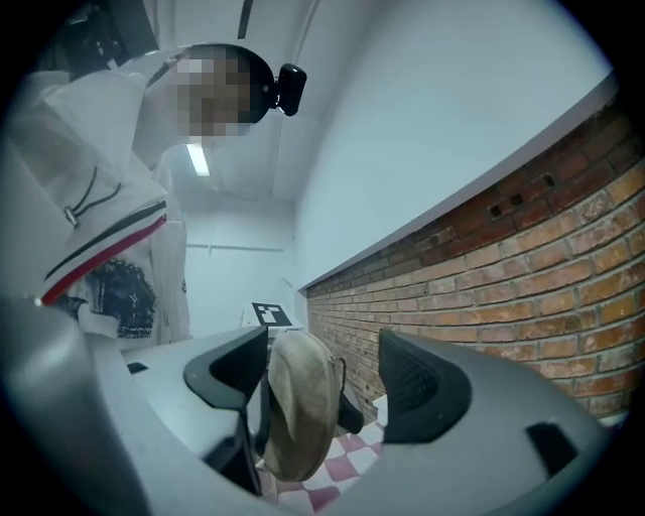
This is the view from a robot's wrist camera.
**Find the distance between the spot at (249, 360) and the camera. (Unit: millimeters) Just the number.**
63

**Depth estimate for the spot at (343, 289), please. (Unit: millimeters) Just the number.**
1228

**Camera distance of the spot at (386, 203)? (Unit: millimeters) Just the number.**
581

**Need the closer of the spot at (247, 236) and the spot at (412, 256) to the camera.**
spot at (412, 256)

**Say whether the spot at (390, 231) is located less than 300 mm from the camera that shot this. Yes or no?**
No.

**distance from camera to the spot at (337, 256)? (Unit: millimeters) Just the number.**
1021

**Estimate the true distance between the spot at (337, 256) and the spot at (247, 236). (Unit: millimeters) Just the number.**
1880

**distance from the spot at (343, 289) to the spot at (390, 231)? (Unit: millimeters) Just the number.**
763

